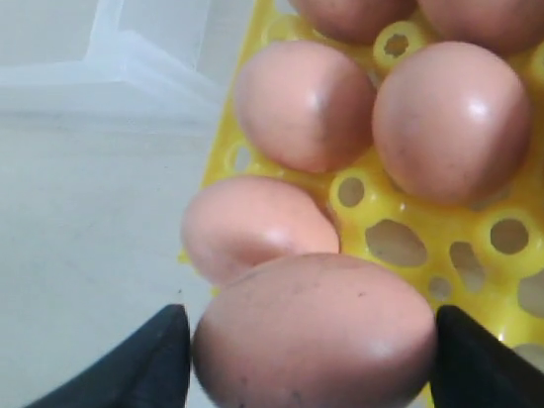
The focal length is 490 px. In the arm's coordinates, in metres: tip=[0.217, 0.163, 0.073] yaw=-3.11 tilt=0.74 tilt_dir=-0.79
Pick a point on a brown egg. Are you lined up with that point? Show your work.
Brown egg: at (315, 330)
Going straight down, the gripper lands at: (312, 339)
Offset right in the image ≈ 0.013 m
Offset up in the image ≈ 0.005 m
Image right, in the arm's axes = (cos(yaw), sin(yaw)) = (cos(-3.11), sin(-3.11)) = (-1.000, -0.032)
Image up, in the arm's axes = (-sin(yaw), cos(yaw)) = (0.032, -1.000)
Move = offset right × image right + offset up × image up = 0.013 × (-1.000, -0.032) + 0.005 × (0.032, -1.000) = (-0.013, -0.005) m
Goal = tip + move = (0.217, 0.163) + (-0.013, -0.005) = (0.204, 0.158) m
Distance to move = √((-0.013)² + (-0.005)²) = 0.014 m
Lined up (within 0.02 m)? 0.014 < 0.02, so yes
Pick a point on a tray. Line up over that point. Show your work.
Tray: at (445, 241)
Going straight down, the gripper lands at: (312, 339)
Offset right in the image ≈ 0.024 m
Offset up in the image ≈ 0.026 m
Image right, in the arm's axes = (cos(yaw), sin(yaw)) = (cos(-3.11), sin(-3.11)) = (-1.000, -0.032)
Image up, in the arm's axes = (-sin(yaw), cos(yaw)) = (0.032, -1.000)
Move = offset right × image right + offset up × image up = 0.024 × (-1.000, -0.032) + 0.026 × (0.032, -1.000) = (-0.023, -0.027) m
Goal = tip + move = (0.217, 0.163) + (-0.023, -0.027) = (0.194, 0.136) m
Distance to move = √((-0.023)² + (-0.027)²) = 0.035 m
Lined up before the move (within 0.02 m)? 0.035 ≥ 0.02, so no
